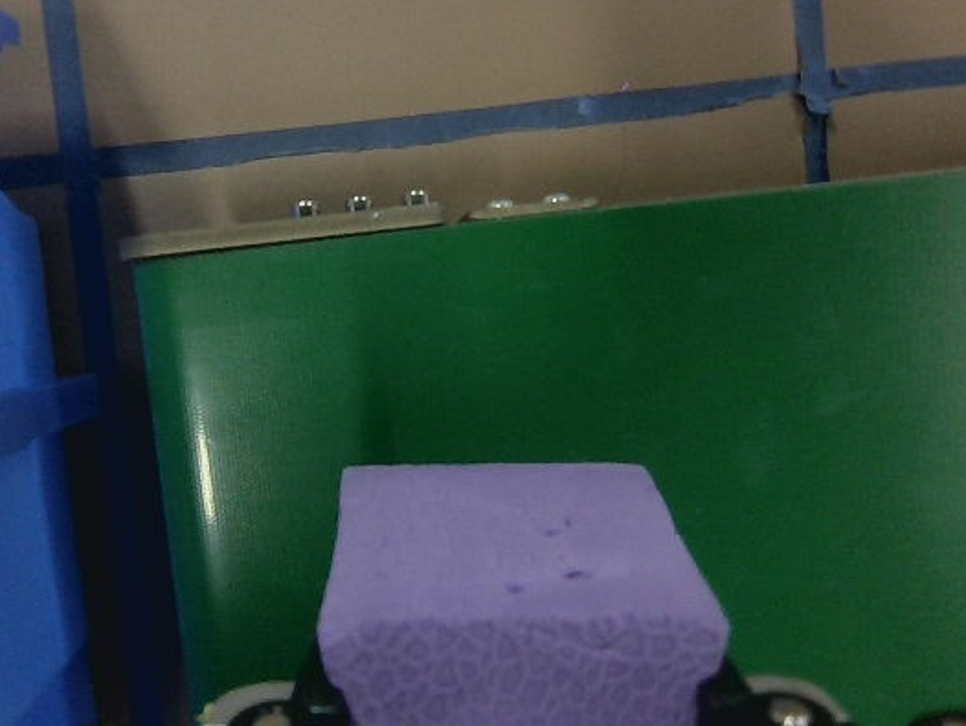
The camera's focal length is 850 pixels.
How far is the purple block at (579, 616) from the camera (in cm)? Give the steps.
Physical size ≈ 5.7 cm
Edge pixels: (322, 616), (722, 616)
Size in the image = 722 - 322 = 400 px
Distance = focal length × physical size / size in the image = 850 × 5.7 / 400 = 12.1 cm
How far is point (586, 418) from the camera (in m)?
0.21
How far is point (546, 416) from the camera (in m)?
0.21
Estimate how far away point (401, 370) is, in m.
0.21
